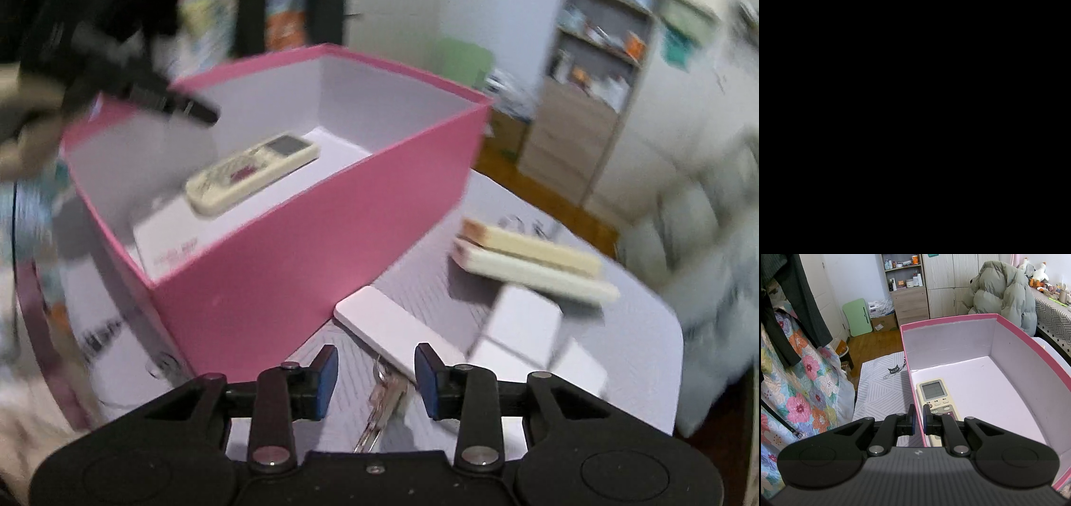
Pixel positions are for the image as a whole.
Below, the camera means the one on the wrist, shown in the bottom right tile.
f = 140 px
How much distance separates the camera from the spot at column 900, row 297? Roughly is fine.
170 centimetres.

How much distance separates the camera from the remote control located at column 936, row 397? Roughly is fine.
24 centimetres.

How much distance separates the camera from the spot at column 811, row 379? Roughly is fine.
74 centimetres.

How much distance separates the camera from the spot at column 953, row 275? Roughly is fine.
152 centimetres.

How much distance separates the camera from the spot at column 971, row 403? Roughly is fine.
24 centimetres.

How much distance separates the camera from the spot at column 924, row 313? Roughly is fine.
189 centimetres.

